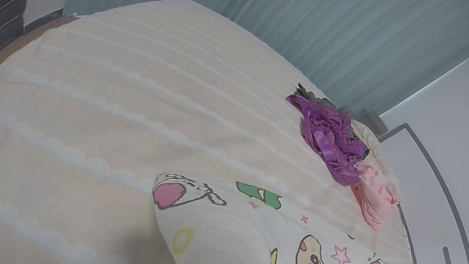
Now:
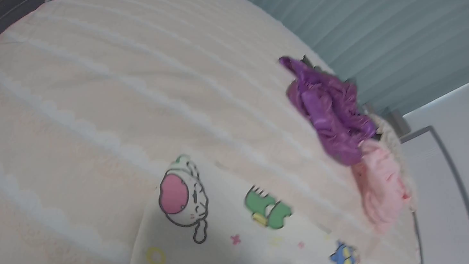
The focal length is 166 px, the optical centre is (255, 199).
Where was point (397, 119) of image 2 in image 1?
[373, 119]
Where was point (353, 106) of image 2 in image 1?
[348, 133]
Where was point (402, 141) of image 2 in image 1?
[380, 141]
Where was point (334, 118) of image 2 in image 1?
[336, 149]
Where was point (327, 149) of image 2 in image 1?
[334, 177]
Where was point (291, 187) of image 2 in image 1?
[324, 216]
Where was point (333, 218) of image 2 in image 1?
[348, 230]
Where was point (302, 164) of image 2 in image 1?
[325, 196]
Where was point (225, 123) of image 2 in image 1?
[281, 180]
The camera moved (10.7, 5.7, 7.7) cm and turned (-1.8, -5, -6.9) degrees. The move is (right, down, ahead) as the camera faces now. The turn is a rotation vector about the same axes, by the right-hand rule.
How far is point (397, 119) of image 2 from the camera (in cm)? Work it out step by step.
Same point in image 1: (373, 119)
Lens distortion: too large to triangulate
Estimated depth ≈ 122.6 cm
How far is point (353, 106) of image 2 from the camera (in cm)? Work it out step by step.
Same point in image 1: (348, 133)
Lens distortion: too large to triangulate
Estimated depth ≈ 35.8 cm
